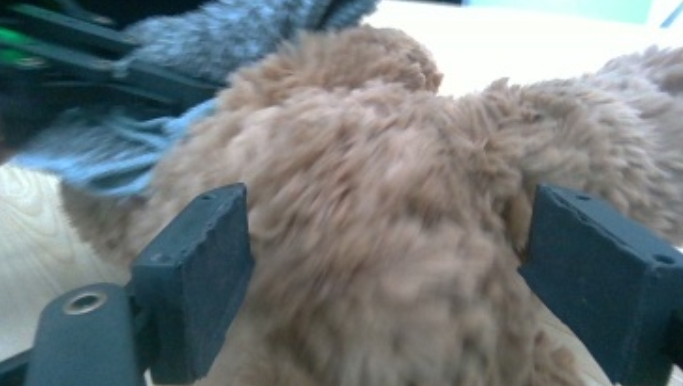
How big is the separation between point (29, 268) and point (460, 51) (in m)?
0.407

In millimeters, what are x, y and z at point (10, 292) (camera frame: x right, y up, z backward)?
(-206, -62, -261)

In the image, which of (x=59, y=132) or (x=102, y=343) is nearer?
(x=102, y=343)

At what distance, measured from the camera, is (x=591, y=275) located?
0.077m

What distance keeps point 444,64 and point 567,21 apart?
157 mm

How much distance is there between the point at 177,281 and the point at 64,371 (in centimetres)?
1.8

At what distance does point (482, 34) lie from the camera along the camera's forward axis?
438 millimetres

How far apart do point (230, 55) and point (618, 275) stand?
16.7 centimetres

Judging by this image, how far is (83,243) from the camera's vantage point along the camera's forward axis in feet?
0.932

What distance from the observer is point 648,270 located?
0.065m

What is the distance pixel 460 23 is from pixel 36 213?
0.460 meters

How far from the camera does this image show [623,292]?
70 millimetres

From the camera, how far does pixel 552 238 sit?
0.079 meters

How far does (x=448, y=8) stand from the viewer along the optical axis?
520 millimetres

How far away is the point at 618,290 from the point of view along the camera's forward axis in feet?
0.232

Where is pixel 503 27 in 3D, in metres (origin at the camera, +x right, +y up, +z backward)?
(0.180, 0.184, -0.443)

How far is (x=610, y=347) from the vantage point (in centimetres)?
7.3

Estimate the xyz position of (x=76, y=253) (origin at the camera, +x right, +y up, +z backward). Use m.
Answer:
(-0.178, -0.040, -0.279)

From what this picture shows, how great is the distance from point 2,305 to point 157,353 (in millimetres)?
260
